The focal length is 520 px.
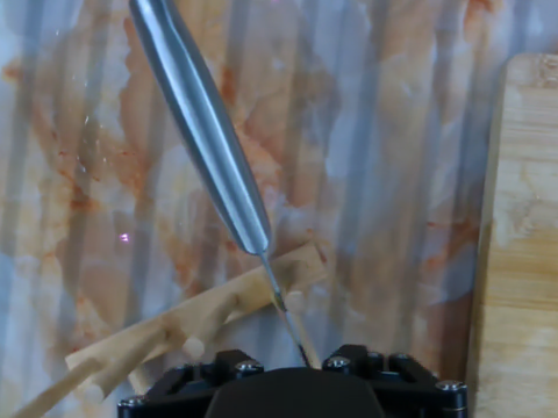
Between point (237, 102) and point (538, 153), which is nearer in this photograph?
point (538, 153)

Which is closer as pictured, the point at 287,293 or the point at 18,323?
the point at 287,293

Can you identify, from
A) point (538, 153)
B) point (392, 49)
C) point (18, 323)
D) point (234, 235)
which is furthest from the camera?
point (18, 323)

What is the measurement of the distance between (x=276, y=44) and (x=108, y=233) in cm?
15.0

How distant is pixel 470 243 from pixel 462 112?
3.01 inches

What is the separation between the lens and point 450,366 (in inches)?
12.05

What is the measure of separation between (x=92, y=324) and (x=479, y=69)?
273 mm

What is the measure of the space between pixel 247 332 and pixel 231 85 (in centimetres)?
14.7

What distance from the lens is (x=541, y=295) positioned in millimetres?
284

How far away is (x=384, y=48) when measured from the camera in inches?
11.96

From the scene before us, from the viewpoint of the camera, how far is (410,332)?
30.7 centimetres

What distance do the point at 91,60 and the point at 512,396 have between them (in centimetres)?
30.8

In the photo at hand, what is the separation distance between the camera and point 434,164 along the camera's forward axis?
304mm

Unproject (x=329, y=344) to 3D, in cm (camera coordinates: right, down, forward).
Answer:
(3.0, 8.1, 31.1)

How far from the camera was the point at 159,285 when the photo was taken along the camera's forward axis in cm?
31.7

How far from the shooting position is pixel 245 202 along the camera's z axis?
21.3 centimetres

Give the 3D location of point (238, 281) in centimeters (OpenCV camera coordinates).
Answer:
(-2.4, 4.3, 30.9)

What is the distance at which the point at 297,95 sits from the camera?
1.010ft

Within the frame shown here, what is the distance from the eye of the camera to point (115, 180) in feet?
1.04

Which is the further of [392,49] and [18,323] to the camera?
[18,323]

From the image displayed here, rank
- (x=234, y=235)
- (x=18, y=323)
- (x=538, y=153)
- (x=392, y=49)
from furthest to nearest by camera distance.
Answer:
(x=18, y=323)
(x=392, y=49)
(x=538, y=153)
(x=234, y=235)

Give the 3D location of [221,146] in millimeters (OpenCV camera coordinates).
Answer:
(-23, -25, 210)

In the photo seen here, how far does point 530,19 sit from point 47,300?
32.8 cm
